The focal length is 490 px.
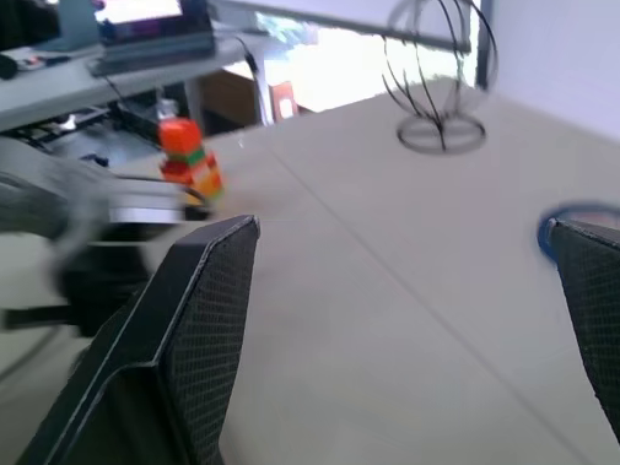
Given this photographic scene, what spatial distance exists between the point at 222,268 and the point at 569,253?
6.7 centimetres

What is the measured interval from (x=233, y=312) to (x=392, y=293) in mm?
376

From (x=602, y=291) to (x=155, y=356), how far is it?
0.236 ft

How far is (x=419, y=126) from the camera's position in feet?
2.48

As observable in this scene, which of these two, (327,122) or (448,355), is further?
(327,122)

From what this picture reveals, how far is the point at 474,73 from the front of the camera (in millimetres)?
908

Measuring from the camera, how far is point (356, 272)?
482 millimetres

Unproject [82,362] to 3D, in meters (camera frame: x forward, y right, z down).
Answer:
(0.062, -0.028, 0.016)

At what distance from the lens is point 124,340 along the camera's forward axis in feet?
0.21

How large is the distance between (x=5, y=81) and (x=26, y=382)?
1075 mm

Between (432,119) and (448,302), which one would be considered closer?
(448,302)

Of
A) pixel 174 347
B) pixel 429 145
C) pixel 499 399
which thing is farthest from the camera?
pixel 429 145

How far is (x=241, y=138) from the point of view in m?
0.79

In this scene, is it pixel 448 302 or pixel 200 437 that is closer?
pixel 200 437

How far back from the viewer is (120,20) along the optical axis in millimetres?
1189

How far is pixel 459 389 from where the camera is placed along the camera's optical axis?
350 mm

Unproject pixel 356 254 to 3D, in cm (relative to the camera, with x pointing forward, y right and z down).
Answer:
(50.7, 4.9, 2.3)

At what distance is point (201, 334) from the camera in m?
0.07

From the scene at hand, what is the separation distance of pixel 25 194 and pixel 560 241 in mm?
322

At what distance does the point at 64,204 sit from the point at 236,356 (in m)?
0.29

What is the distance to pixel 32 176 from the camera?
1.057ft

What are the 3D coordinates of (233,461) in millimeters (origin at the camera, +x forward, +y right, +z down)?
(322, -49, 148)

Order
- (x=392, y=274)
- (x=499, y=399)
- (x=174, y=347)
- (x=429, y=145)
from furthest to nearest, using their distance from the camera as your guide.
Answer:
(x=429, y=145) > (x=392, y=274) > (x=499, y=399) > (x=174, y=347)
